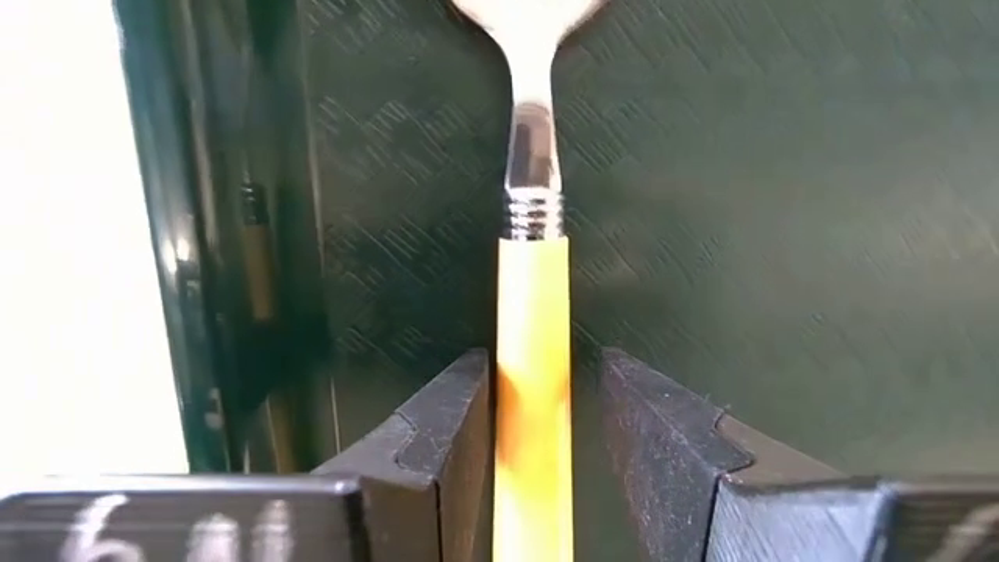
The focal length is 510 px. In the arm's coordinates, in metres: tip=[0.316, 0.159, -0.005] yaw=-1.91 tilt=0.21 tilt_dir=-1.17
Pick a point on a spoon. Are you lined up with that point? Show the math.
Spoon: at (531, 313)
Spot straight below the gripper: (549, 373)
Gap right in the image ≈ -0.005 m
Gap up in the image ≈ 0.015 m
Image right, in the arm's axes = (cos(yaw), sin(yaw)) = (cos(-1.91), sin(-1.91)) = (-0.333, -0.943)
Image up, in the arm's axes = (-sin(yaw), cos(yaw)) = (0.943, -0.333)
Move = gap right × image right + gap up × image up = -0.005 × (-0.333, -0.943) + 0.015 × (0.943, -0.333) = (0.016, 0.000) m
Goal = tip + move = (0.316, 0.159) + (0.016, 0.000) = (0.332, 0.159) m
Distance to move = √(0.016² + 0.000²) = 0.016 m
Lined up (within 0.02 m)? 0.016 < 0.02, so yes
